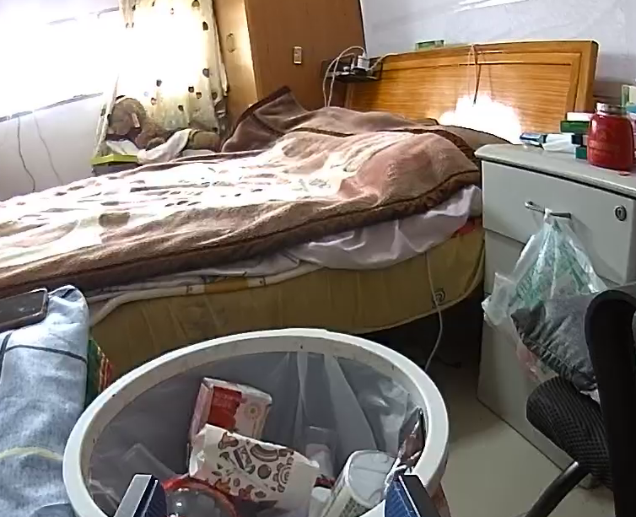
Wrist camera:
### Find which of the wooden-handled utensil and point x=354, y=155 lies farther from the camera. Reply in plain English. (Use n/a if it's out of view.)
n/a

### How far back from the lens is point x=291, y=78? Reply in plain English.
Approximately 230.5 cm.

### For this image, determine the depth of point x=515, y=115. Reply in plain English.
Roughly 135.5 cm from the viewpoint.

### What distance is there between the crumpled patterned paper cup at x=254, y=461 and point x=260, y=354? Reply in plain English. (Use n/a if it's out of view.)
It's about 10.8 cm.

